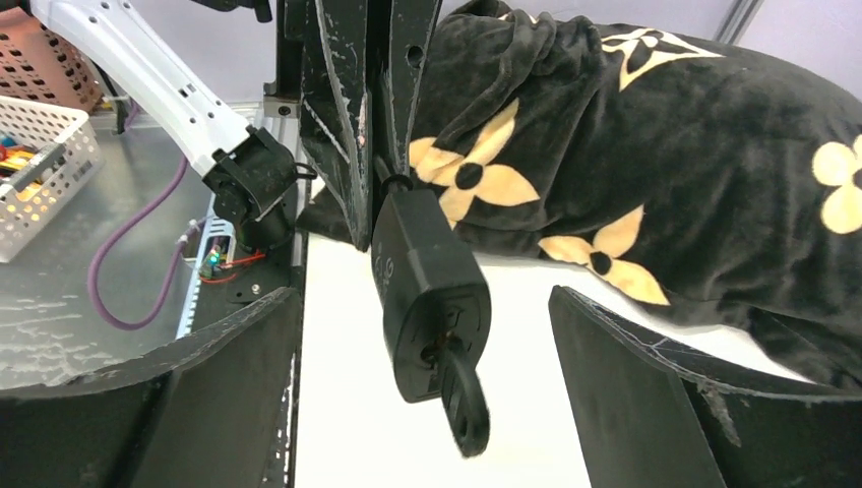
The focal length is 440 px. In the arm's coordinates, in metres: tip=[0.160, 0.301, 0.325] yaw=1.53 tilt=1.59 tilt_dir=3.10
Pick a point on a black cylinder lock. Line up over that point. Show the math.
Black cylinder lock: at (429, 280)
Where the gripper would land: (424, 294)
Error right in the picture ≈ 0.001 m
Error up in the picture ≈ -0.016 m, ignoring height (the point only appears above the landing spot because of the viewpoint)
Picture right, in the arm's axes = (cos(yaw), sin(yaw)) = (cos(1.53), sin(1.53)) = (0.041, 0.999)
Picture up, in the arm's axes = (-sin(yaw), cos(yaw)) = (-0.999, 0.041)
Move = error right * picture right + error up * picture up = 0.001 * (0.041, 0.999) + (-0.016) * (-0.999, 0.041) = (0.016, 0.000) m
New position = tip + move = (0.160, 0.301) + (0.016, 0.000) = (0.176, 0.301) m
Length of the move = sqrt(0.016^2 + 0.000^2) = 0.016 m
Lined up to begin with (within 0.02 m)? 0.016 < 0.02, so yes
